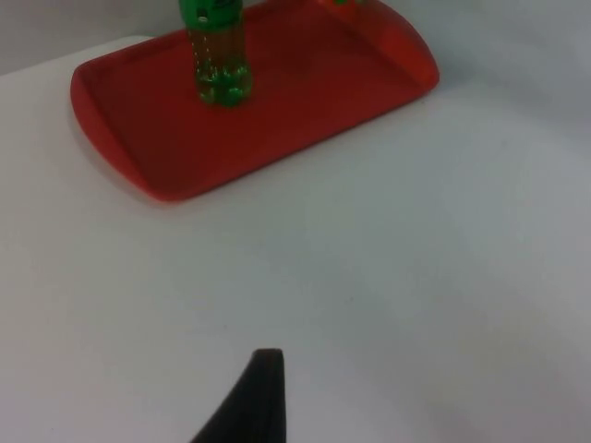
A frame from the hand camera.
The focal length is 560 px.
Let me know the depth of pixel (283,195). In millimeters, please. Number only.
533
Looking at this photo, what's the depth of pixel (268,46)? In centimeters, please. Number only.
68.7
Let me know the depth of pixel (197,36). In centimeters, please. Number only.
55.1
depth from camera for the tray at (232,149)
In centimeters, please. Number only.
57.0
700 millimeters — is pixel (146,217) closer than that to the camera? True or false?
true
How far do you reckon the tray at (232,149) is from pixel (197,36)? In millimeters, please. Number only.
112
